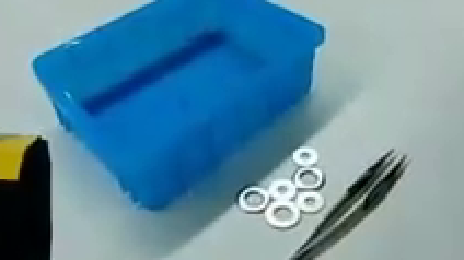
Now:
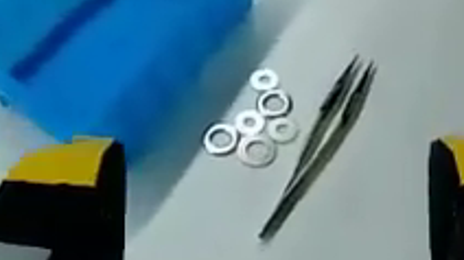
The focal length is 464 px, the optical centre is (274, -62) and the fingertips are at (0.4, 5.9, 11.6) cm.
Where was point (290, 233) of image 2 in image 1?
out of view
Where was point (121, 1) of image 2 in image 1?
[194, 64]
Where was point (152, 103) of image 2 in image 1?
[200, 158]
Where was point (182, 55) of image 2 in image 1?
[237, 122]
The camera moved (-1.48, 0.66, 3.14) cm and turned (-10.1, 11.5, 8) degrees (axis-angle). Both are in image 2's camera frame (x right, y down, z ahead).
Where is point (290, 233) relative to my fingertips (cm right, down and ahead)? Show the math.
Same point in image 1: out of view, so can't triangulate
Depth by eye ≈ 18.0 cm
Right of the camera ≈ 0.7 cm
Down from the camera ≈ 13.5 cm
Offset = (right, down, depth) - fingertips = (0.7, 13.5, 18.0) - (0.4, 5.9, 11.6) = (0.3, 7.6, 6.4) cm
Would the fingertips close on that exact spot? no
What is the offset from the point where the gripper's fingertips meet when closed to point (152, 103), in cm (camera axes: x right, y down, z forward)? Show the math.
Same point in image 1: (200, 158)
Lens distortion: too large to triangulate
Depth by eye ≈ 21.9 cm
Right of the camera ≈ -6.2 cm
Down from the camera ≈ 8.4 cm
Offset = (right, down, depth) - fingertips = (-6.2, 8.4, 21.9) - (0.4, 5.9, 11.6) = (-6.6, 2.5, 10.3) cm
Would the fingertips close on that exact spot? no
